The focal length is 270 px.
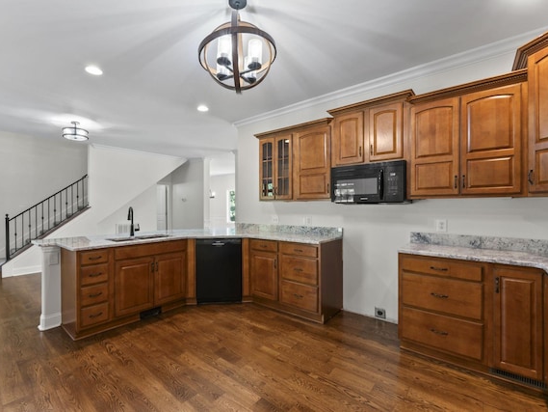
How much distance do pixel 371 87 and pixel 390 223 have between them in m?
1.55

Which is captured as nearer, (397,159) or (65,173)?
(397,159)

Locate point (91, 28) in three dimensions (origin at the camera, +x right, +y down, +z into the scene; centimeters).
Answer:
(-142, -138, 206)

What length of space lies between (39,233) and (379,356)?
22.9 ft

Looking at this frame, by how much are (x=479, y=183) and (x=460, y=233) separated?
0.58 meters

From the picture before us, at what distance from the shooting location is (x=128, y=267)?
2.89 m

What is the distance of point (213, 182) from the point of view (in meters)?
11.6

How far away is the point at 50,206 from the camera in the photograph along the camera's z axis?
5.96m

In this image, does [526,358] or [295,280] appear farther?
[295,280]

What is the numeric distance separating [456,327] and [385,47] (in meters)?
2.40

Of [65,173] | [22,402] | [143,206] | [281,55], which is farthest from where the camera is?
[143,206]

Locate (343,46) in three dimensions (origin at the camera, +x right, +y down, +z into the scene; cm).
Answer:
(60, -139, 237)

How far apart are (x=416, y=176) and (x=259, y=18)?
188 centimetres

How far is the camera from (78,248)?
2504 millimetres

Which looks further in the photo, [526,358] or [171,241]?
[171,241]

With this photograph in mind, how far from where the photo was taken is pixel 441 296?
7.29ft

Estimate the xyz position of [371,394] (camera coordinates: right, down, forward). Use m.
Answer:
(0.66, 1.29, 1.87)

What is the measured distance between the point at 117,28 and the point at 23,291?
4.19 m

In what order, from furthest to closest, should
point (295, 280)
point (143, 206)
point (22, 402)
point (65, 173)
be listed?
1. point (143, 206)
2. point (65, 173)
3. point (295, 280)
4. point (22, 402)

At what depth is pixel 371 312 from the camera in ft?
10.3

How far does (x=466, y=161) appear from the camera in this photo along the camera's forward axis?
2.30 metres

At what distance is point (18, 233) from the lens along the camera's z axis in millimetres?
5529

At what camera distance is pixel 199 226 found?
308 inches
